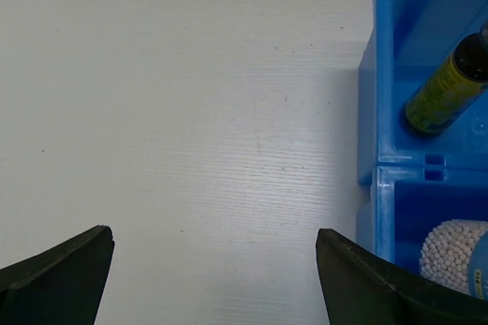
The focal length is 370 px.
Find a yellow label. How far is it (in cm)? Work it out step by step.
Position in the image: (448, 93)
Edges: (428, 78), (461, 111)
Span in pixels = √((461 - 428)² + (111 - 78)²) = 47 px
Real span ≈ 3.7 cm
Distance = focal length × real span / span in pixels = 370 × 3.7 / 47 = 29.1 cm
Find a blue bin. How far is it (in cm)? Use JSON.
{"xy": [426, 8], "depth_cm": 28.5}
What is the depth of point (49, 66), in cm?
42.2
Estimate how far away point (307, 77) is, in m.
0.38
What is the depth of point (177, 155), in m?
0.38
